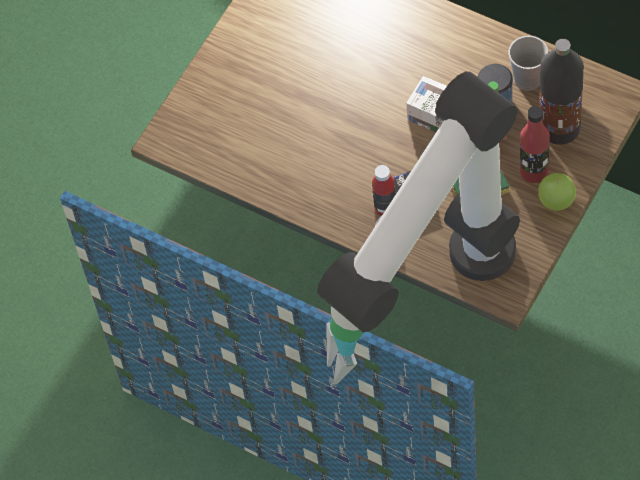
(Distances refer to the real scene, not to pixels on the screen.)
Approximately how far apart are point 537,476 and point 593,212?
71.6 centimetres

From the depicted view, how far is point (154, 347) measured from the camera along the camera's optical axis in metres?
5.297

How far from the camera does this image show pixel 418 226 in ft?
14.406

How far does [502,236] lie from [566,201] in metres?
0.205

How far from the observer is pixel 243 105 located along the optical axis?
5096mm

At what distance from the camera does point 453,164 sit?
436.9 cm

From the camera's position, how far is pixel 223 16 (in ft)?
17.101

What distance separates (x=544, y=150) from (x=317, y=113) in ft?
1.715

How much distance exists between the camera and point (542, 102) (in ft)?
16.056

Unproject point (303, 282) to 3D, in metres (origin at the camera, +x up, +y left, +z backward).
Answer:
(-0.103, 0.040, -5.763)

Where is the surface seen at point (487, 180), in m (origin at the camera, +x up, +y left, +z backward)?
(0.114, -0.321, -4.547)

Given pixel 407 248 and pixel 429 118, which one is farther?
pixel 429 118

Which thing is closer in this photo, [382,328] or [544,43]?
[544,43]

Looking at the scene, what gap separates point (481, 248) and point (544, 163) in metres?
0.284

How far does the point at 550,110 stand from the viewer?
16.038ft

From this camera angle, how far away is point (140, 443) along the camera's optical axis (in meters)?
5.584

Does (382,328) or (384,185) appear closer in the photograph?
(384,185)
